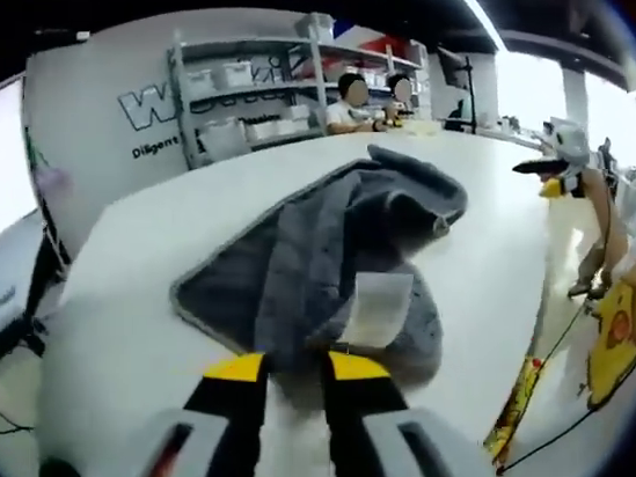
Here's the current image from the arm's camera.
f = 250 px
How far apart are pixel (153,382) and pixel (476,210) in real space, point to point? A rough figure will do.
The distance is about 51 centimeters.
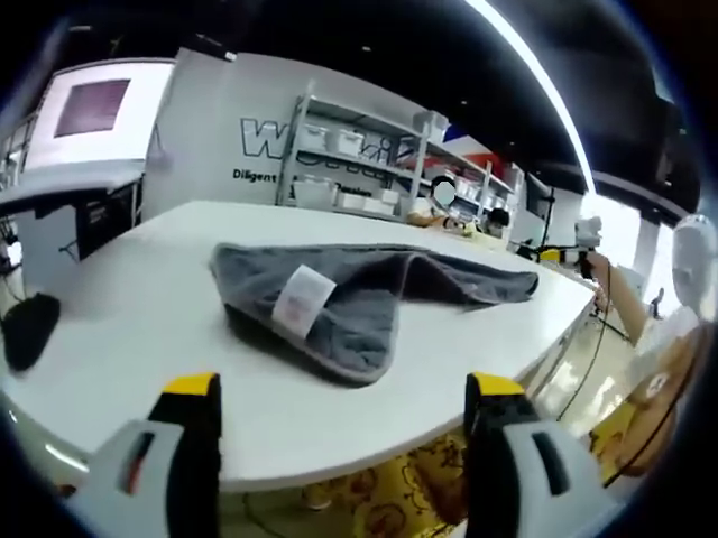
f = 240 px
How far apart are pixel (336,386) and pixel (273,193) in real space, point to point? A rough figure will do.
The distance is about 281 centimeters.
